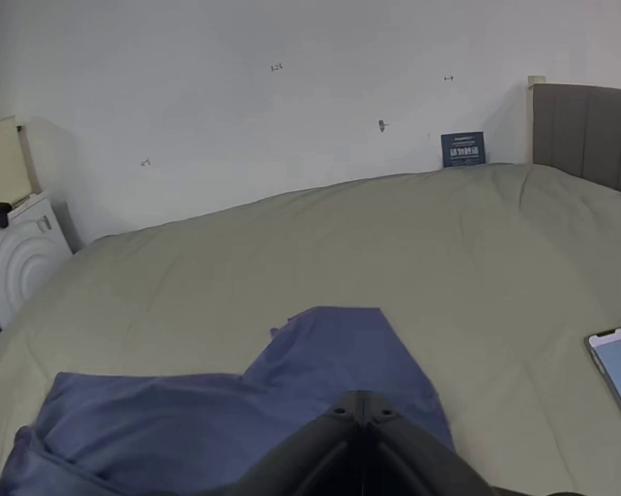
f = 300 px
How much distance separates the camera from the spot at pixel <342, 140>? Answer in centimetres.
104.1
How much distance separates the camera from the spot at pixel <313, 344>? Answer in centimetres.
36.5
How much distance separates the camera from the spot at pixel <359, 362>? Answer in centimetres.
32.3
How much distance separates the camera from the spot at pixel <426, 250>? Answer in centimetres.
50.9
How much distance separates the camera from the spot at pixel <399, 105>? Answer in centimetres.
96.2
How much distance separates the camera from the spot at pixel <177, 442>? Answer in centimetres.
27.1
